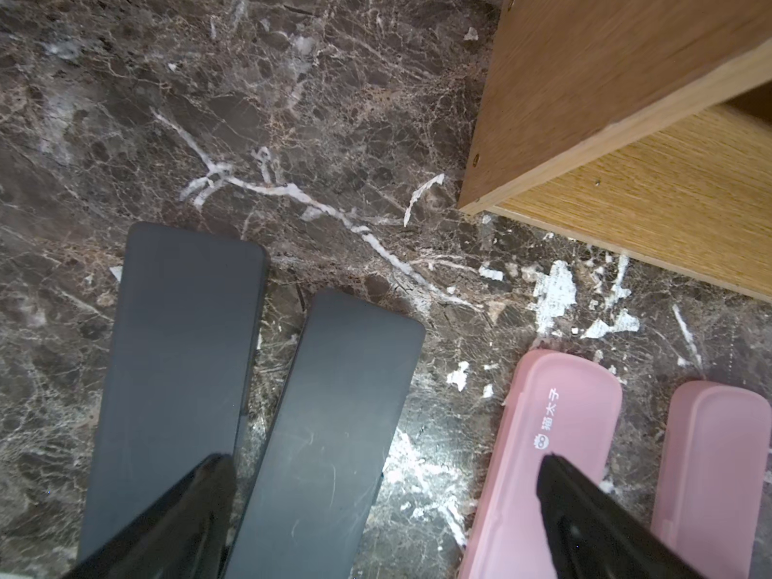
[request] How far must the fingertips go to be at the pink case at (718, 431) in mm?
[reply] 280 mm
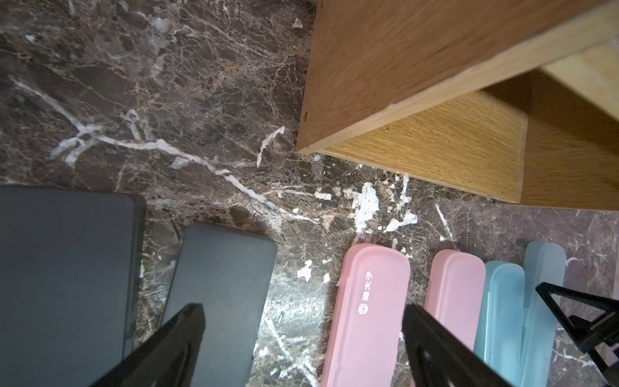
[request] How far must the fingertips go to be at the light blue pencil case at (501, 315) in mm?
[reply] 333 mm
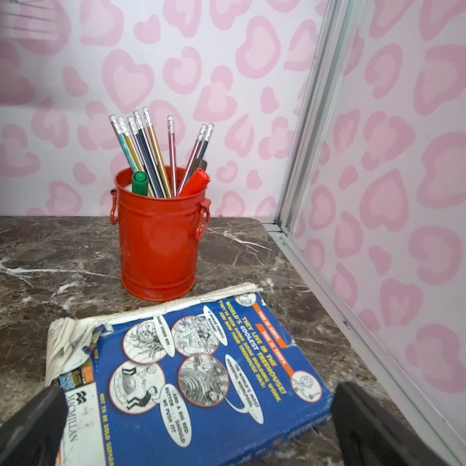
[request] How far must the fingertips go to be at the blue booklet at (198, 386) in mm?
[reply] 115 mm
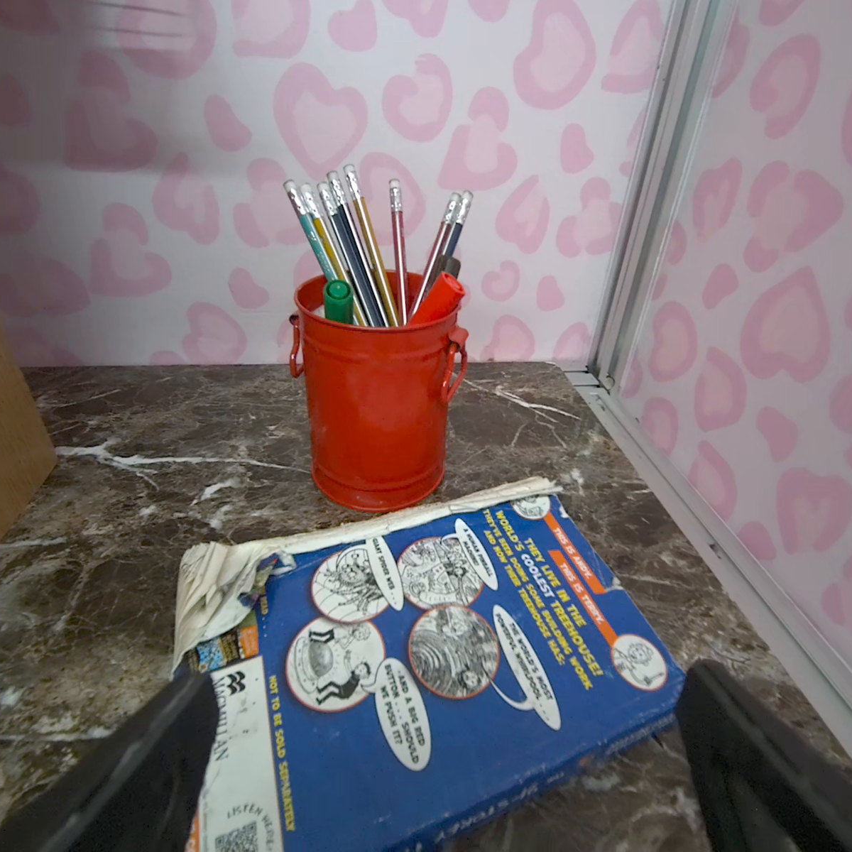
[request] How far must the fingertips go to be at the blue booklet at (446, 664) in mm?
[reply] 108 mm
